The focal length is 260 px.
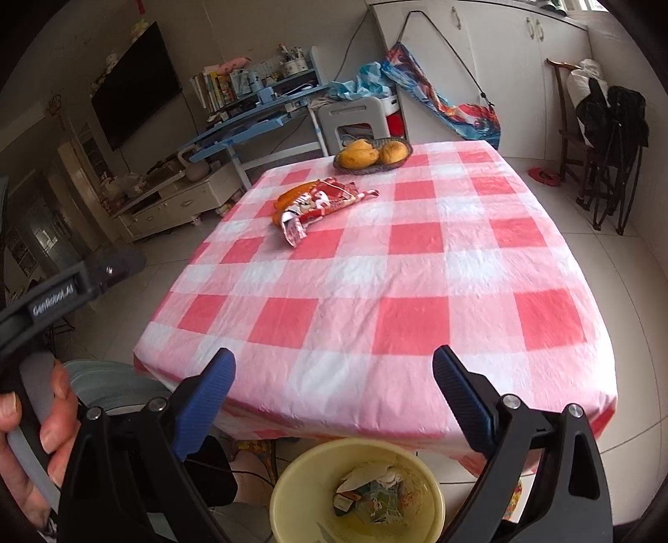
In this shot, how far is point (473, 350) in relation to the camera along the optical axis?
0.151m

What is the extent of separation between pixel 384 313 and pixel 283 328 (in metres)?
0.087

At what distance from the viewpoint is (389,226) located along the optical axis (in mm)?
278

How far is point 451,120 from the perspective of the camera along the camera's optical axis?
0.916 metres

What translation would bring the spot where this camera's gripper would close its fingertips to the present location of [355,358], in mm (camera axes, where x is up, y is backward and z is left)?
(-19, -48, -14)

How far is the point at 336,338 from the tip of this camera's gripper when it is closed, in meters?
0.065

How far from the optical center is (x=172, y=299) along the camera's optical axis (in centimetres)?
29.8

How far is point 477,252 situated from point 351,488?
438 millimetres

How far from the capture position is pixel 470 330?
16.2 cm

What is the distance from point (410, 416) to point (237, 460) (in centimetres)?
43.5

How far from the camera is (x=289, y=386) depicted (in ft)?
0.568

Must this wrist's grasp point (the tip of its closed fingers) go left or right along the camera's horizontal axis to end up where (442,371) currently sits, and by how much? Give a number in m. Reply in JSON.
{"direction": "right", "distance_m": 0.045}

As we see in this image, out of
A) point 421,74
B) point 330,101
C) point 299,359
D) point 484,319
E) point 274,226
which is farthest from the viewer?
point 330,101

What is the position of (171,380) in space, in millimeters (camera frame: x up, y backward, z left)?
(-106, -218, 172)

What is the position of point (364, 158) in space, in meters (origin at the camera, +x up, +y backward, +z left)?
(0.203, -0.391, -0.050)

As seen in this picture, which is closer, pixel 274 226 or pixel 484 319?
pixel 484 319

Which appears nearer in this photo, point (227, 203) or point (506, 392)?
point (506, 392)

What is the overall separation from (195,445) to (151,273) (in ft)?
5.890

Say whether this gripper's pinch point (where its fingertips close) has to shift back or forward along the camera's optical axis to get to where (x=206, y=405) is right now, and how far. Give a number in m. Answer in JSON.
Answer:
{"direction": "back", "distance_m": 0.052}

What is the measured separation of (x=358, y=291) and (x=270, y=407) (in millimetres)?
120

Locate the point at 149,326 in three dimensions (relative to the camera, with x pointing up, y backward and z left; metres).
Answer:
(-0.060, -0.272, 0.243)

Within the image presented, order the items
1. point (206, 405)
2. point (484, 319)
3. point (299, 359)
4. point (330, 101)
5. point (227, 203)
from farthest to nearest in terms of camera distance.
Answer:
point (227, 203), point (330, 101), point (299, 359), point (484, 319), point (206, 405)

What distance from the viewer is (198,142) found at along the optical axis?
1.092 meters

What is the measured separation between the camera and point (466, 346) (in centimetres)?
15.5

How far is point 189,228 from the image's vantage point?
1.693 metres

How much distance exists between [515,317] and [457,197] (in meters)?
0.185

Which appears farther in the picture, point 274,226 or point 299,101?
point 299,101
